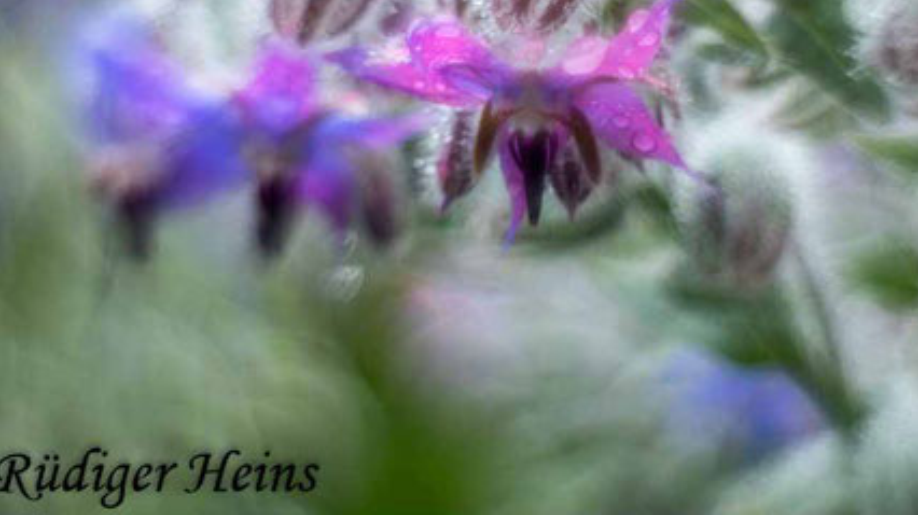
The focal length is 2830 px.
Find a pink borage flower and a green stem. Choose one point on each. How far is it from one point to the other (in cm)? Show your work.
Pink borage flower: at (531, 104), depth ≈ 18.8 cm
Green stem: at (830, 358), depth ≈ 19.7 cm
Gap in the image plane ≈ 2.7 cm
Depth gap = 19.7 - 18.8 = 0.9 cm
Total distance = √(gap in the image plane² + depth gap²) = √(2.7² + 0.9²) = 2.8 cm
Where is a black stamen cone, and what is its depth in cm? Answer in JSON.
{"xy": [533, 169], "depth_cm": 18.9}
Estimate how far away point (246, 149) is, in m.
0.203
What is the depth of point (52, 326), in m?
0.264
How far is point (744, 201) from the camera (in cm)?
18.9
